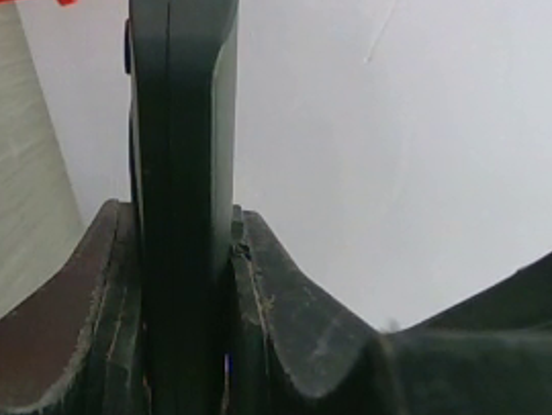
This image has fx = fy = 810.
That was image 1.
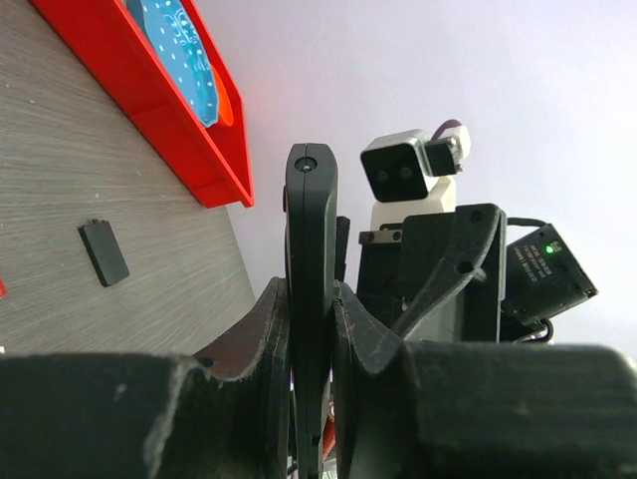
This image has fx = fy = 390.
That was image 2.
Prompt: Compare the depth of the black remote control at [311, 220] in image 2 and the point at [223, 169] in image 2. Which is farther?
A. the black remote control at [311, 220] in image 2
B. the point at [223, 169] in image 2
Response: B. the point at [223, 169] in image 2

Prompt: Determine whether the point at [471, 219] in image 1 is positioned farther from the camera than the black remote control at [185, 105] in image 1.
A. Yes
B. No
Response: A. Yes

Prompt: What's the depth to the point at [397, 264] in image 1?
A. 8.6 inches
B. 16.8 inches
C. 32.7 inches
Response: C. 32.7 inches

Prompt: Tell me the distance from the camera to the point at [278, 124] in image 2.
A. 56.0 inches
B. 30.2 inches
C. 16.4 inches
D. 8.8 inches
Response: B. 30.2 inches

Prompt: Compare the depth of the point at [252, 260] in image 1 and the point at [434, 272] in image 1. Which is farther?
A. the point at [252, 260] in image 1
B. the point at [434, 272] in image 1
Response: B. the point at [434, 272] in image 1

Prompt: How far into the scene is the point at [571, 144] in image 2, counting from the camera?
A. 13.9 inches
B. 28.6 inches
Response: B. 28.6 inches

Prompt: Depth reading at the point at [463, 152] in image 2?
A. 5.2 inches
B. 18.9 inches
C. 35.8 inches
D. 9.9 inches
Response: D. 9.9 inches

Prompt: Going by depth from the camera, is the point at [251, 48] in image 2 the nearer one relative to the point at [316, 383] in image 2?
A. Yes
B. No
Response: B. No

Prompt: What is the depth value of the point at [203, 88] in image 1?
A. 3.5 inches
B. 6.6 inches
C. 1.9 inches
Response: A. 3.5 inches

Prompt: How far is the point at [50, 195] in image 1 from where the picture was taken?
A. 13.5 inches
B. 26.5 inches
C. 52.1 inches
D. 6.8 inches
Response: B. 26.5 inches

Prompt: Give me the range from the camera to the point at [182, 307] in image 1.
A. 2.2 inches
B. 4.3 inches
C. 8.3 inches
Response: B. 4.3 inches

